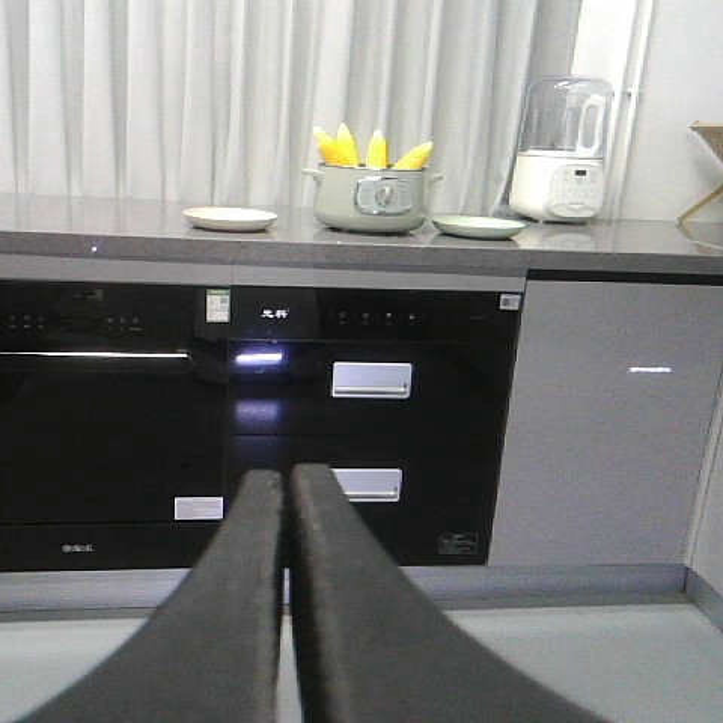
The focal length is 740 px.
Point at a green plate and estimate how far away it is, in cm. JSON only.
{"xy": [476, 228], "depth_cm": 154.5}
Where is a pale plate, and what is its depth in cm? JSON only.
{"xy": [232, 219], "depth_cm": 146.8}
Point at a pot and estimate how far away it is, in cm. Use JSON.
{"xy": [369, 199], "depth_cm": 149.4}
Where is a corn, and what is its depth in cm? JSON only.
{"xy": [372, 149], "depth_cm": 167.5}
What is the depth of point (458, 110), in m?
2.026
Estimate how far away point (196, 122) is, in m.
1.937
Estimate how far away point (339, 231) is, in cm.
157.7
